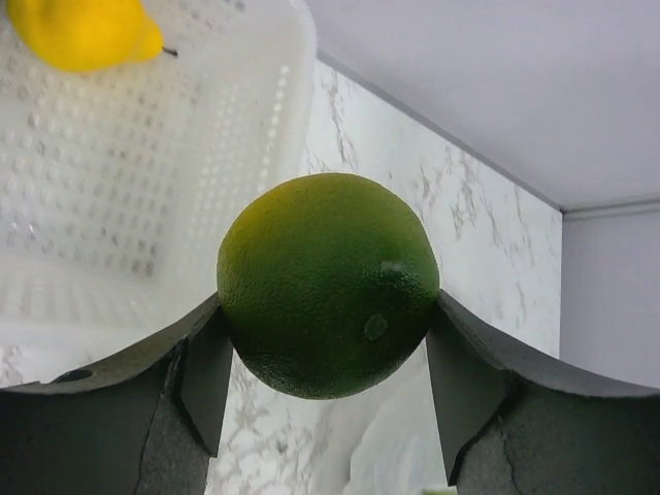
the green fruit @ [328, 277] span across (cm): 6
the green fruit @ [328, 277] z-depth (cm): 10
